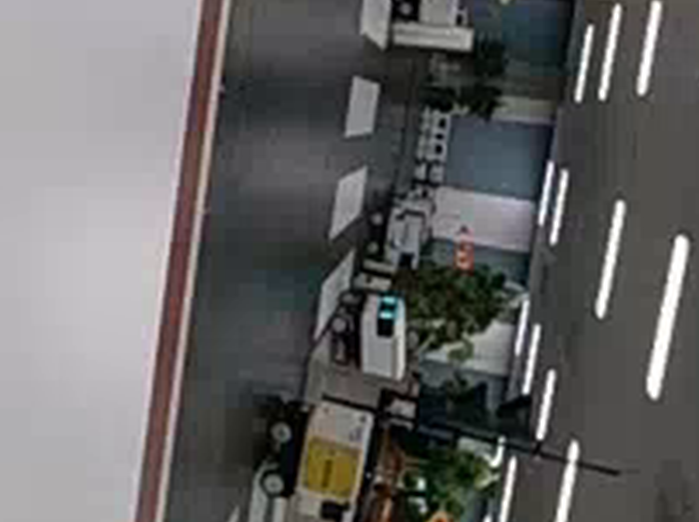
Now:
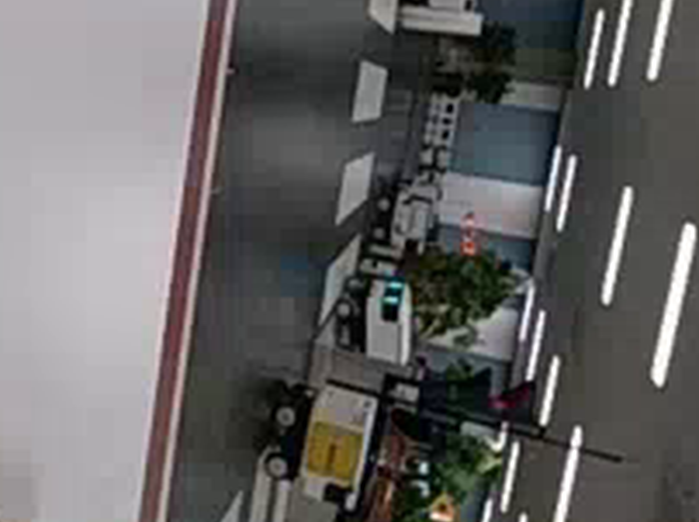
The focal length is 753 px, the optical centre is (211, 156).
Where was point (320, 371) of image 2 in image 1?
[315, 387]
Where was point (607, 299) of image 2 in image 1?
[601, 312]
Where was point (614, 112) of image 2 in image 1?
[605, 126]
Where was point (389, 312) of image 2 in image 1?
[384, 327]
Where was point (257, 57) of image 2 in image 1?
[249, 72]
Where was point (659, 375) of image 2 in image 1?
[654, 386]
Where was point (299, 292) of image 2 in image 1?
[294, 306]
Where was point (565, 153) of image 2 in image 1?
[558, 167]
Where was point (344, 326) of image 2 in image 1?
[339, 341]
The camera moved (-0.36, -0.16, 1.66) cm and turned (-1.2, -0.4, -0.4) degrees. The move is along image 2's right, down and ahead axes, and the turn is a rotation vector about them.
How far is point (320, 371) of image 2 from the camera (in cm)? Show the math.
In image 1: (315, 387)
Lens distortion: small
Without the rotation = (315, 387) rotated by (1.2, 0.4, 0.4) degrees = (318, 371)
Shift in x = 318 - 320 = -2 px, too small to triangulate
Depth by eye ≈ 660.5 cm
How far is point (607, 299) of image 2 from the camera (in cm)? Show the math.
In image 1: (601, 312)
Lens distortion: small
Without the rotation = (601, 312) rotated by (1.2, 0.4, 0.4) degrees = (605, 299)
Shift in x = 605 - 607 = -2 px, too small to triangulate
Depth by eye ≈ 792.1 cm
